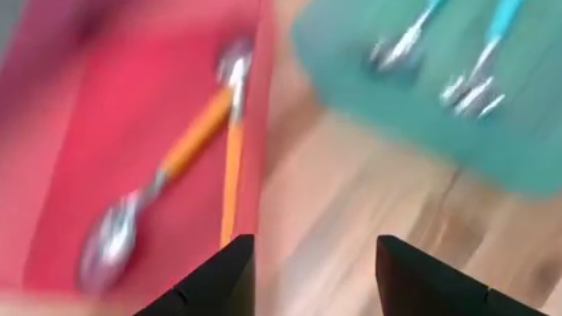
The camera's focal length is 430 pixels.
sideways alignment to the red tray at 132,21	left 13.8 cm
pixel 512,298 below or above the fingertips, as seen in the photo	below
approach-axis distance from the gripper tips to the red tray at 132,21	30.2 cm
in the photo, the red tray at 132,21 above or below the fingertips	above
